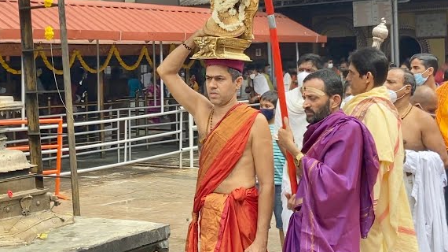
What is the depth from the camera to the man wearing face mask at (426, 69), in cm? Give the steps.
Edges: (424, 53), (424, 85)
True size parallel to the image plane ≈ 28.0 cm
Size in the image = 85 − 53 = 32 px
Focal length ≈ 720 px
Depth = focal length × true size / size in the image = 720 × 28.0 / 32 = 630.0 cm
